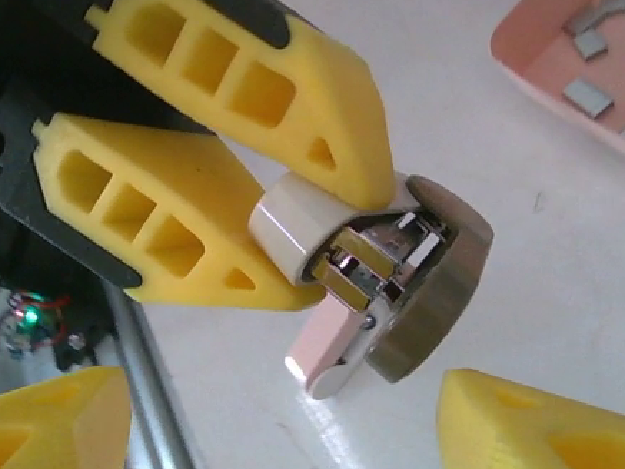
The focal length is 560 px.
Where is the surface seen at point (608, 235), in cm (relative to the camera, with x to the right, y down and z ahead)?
(15.0, 0.0, 29.4)

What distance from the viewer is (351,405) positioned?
339 millimetres

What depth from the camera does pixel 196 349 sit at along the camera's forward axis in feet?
1.378

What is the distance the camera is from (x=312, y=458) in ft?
1.120

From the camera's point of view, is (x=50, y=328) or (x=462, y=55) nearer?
(x=462, y=55)

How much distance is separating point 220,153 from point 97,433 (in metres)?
0.076

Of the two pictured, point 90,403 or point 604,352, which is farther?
point 604,352

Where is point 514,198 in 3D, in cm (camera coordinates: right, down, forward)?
(11.5, -2.1, 32.8)

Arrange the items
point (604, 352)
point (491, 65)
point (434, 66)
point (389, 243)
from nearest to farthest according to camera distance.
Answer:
point (389, 243)
point (604, 352)
point (491, 65)
point (434, 66)

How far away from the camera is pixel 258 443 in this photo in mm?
365

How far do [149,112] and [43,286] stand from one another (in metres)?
0.423

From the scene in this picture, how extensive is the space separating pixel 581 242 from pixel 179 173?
0.249m

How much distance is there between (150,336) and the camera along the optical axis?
0.460m

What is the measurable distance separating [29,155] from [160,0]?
0.044 meters

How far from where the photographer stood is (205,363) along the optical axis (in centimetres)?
41.1

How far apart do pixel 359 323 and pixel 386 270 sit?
0.746 feet

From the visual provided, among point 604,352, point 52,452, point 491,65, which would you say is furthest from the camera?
point 491,65

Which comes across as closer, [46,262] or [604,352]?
[604,352]

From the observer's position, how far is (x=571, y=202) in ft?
1.015

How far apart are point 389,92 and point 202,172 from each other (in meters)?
0.305

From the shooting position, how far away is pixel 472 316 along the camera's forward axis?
31.8 centimetres

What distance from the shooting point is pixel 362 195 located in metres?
0.105

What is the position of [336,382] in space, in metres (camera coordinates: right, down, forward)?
(0.014, 0.087, 0.340)
